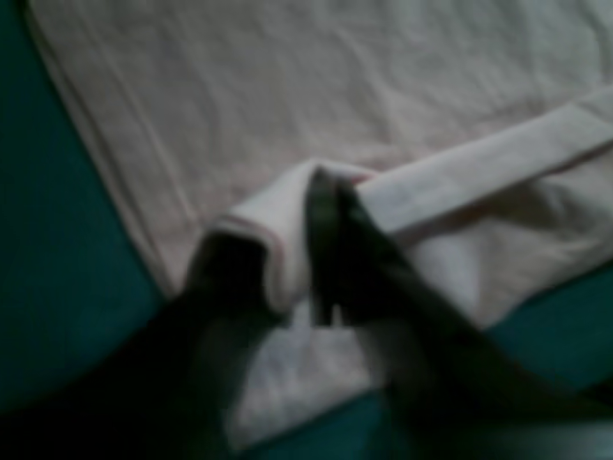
<question>how far away is the spot at 489,122 from the camera in this shot
(in cm)</question>
<answer>19.8 cm.</answer>
<question>what depth is the T-shirt at 349,96 at
(in cm)</question>
<answer>20.3 cm.</answer>
<question>Give me the direct distance from the spot at 55,77 to the T-shirt at 349,96. (in cm)</question>
<answer>16.8 cm.</answer>
<question>Estimate how far from the lens the spot at 59,23 is. (in cm)</question>
<answer>20.2 cm.</answer>
<question>How far does the camera sit from the spot at 55,77? (in cm)</question>
<answer>20.0 cm.</answer>
<question>Let me know the depth of the spot at 212,36. (in cm)</question>
<answer>20.3 cm.</answer>
